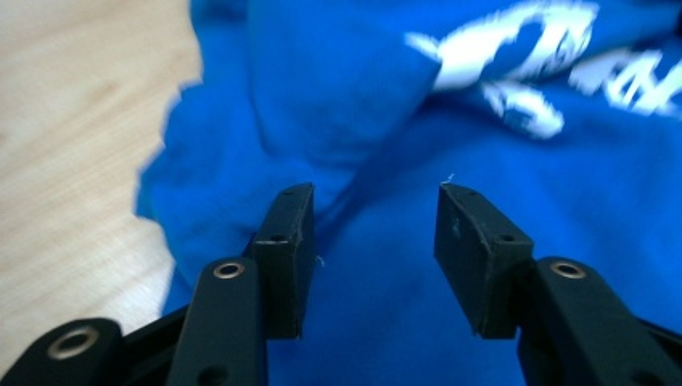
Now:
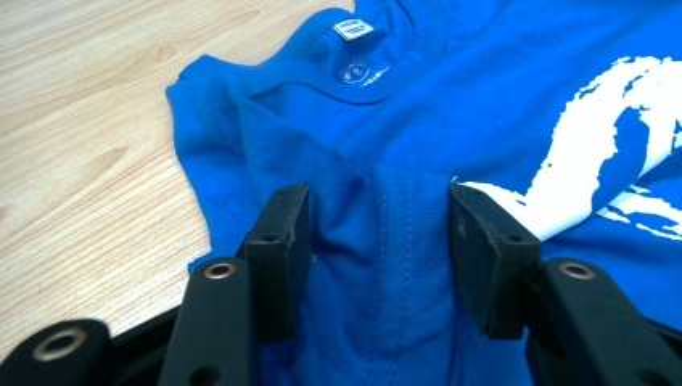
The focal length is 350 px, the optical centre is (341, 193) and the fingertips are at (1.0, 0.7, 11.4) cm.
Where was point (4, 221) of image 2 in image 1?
[5, 145]
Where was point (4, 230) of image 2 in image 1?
[5, 153]
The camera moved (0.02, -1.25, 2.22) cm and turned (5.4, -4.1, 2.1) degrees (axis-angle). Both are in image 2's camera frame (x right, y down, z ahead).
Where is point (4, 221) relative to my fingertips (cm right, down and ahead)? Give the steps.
In image 1: (5, 145)
Lens distortion: small
With the camera's turn undone = (5, 145) rotated by (-5.4, 4.1, -2.1) degrees = (51, 191)
Parallax in x = 51 − 4 = 47 px
Pixels from centre = 51 − 341 = -290 px
Depth = (focal length × move right − pixels from centre × move ahead) ÷ parallax = (350 × 0.02 − (-290) × 2.22) ÷ 47 = (7 − (-643.8)) ÷ 47 = 650.8 ÷ 47 = 13.8 cm
Right of the camera = (x − centre x) × depth ÷ focal length = (4 − 341) × 13.8 ÷ 350 = -13.3 cm
Down from the camera = (y − centre y) × depth ÷ focal length = (221 − 193) × 13.8 ÷ 350 = 1.1 cm
Offset = (right, down, depth) − fingertips = (-13.3, 1.1, 13.8) − (1.0, 0.7, 11.4) = (-14.3, 0.4, 2.4) cm
Would the fingertips close on that exact spot? no
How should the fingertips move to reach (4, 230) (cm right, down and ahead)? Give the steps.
In image 1: (5, 153)
Lens distortion: small
With the camera's turn undone = (5, 153) rotated by (-5.4, 4.1, -2.1) degrees = (51, 199)
Parallax in x = 51 − 4 = 47 px
Pixels from centre = 51 − 341 = -290 px
Depth = (focal length × move right − pixels from centre × move ahead) ÷ parallax = (350 × 0.02 − (-290) × 2.22) ÷ 47 = (7 − (-643.8)) ÷ 47 = 650.8 ÷ 47 = 13.8 cm
Right of the camera = (x − centre x) × depth ÷ focal length = (4 − 341) × 13.8 ÷ 350 = -13.3 cm
Down from the camera = (y − centre y) × depth ÷ focal length = (230 − 193) × 13.8 ÷ 350 = 1.5 cm
Offset = (right, down, depth) − fingertips = (-13.3, 1.5, 13.8) − (1.0, 0.7, 11.4) = (-14.3, 0.8, 2.4) cm
Would the fingertips close on that exact spot? no
